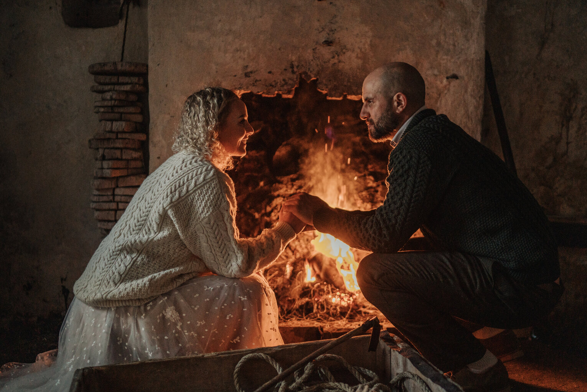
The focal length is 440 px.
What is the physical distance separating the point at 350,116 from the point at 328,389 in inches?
88.1

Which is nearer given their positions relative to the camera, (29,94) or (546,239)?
(546,239)

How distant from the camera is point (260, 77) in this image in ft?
11.0

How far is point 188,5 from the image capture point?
10.9 feet

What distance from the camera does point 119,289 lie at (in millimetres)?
2148

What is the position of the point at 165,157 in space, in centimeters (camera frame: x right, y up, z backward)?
(-99, 30, -343)

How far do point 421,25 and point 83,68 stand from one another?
9.32 ft

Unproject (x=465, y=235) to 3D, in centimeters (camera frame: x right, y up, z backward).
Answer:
(89, -20, -226)

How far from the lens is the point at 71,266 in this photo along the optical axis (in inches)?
155

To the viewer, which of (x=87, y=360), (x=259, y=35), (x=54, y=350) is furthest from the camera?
(x=259, y=35)

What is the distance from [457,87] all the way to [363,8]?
0.96 m

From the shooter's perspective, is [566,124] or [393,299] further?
[566,124]

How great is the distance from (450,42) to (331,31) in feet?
3.10

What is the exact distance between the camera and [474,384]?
7.62 ft

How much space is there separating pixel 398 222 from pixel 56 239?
315cm

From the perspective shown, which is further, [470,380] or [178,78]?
[178,78]

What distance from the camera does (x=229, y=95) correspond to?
2.52m

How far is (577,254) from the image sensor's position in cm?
369

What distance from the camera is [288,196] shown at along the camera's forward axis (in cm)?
356

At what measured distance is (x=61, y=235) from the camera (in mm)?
3919

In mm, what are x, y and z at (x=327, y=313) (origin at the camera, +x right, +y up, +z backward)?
(267, -922, -3468)

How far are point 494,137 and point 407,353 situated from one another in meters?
2.96

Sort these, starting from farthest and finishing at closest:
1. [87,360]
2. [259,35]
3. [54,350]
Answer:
[259,35]
[54,350]
[87,360]
